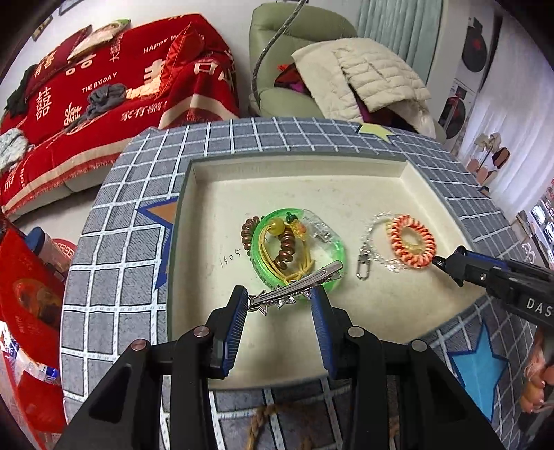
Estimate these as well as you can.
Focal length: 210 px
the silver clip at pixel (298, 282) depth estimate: 13 centimeters.
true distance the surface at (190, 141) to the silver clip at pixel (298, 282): 29 centimeters.
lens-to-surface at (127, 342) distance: 12 centimeters.
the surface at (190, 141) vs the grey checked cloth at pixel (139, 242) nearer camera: The grey checked cloth at pixel (139, 242).
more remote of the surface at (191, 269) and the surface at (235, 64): The surface at (235, 64).
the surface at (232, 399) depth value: 11 centimeters.
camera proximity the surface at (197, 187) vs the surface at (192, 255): The surface at (192, 255).
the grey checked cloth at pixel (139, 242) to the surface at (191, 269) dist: 7 centimeters.
